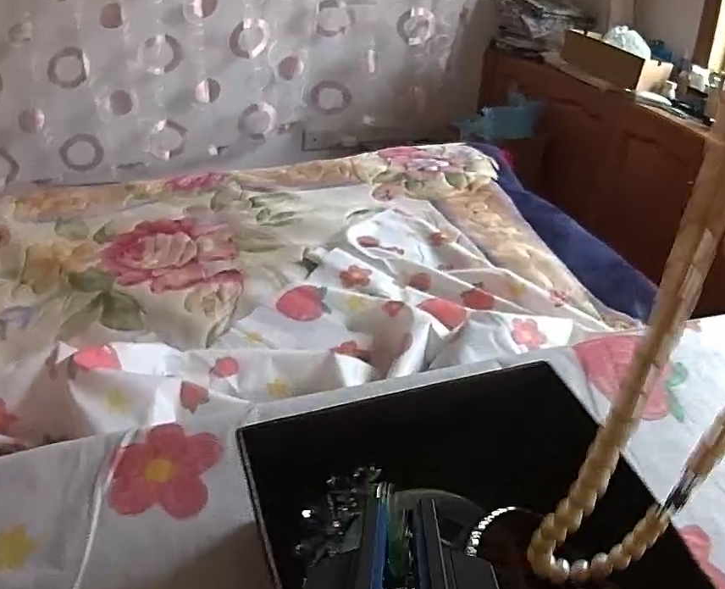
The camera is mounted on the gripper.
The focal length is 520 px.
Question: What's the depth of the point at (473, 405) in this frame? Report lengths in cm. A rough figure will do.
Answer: 20 cm

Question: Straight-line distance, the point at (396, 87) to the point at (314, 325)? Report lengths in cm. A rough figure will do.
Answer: 150 cm

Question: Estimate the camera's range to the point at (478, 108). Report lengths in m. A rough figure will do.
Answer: 2.11 m

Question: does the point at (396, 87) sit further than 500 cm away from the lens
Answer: No

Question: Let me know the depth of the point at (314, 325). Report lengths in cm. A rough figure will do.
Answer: 73 cm

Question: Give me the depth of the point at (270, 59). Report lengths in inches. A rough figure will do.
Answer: 69 in

